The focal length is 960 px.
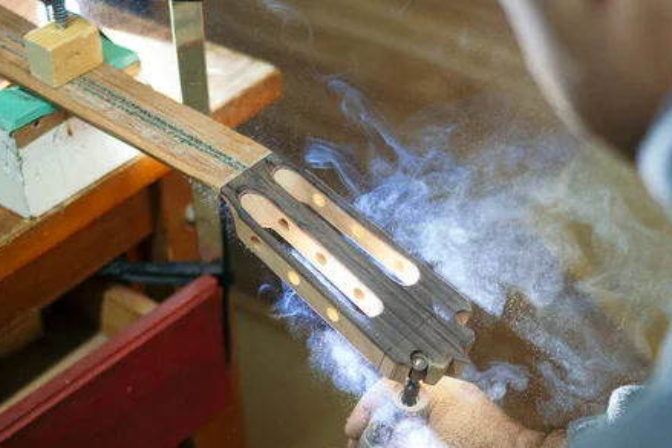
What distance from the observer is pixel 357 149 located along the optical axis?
888 mm

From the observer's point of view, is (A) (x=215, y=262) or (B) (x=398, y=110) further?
(A) (x=215, y=262)

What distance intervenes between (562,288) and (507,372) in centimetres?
10

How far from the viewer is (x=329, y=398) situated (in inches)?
40.3

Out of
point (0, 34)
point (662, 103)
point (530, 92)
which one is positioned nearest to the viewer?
point (662, 103)

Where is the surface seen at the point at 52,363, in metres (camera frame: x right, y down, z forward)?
(-0.32, 0.16, 1.10)

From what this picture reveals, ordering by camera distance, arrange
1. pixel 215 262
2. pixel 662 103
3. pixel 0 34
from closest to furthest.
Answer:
1. pixel 662 103
2. pixel 0 34
3. pixel 215 262

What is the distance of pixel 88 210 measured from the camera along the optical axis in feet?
3.05

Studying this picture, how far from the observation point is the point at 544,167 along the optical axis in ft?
2.59

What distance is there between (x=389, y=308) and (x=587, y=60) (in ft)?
1.06

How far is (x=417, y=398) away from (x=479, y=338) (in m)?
0.20

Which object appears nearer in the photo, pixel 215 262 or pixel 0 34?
pixel 0 34

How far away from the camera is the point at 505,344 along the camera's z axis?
85 centimetres

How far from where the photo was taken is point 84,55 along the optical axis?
2.81ft

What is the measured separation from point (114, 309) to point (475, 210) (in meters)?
0.46

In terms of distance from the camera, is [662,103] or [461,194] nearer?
[662,103]

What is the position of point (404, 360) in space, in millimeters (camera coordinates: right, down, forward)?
(45, 89, 629)

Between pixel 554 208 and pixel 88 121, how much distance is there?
0.40 metres

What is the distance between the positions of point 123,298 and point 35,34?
0.35 metres

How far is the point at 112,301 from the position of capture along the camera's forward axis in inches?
42.8

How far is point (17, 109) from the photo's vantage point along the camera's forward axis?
0.84 m

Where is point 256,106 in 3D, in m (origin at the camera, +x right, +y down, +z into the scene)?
(-0.08, -0.12, 1.01)

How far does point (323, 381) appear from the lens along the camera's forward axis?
1.02 m
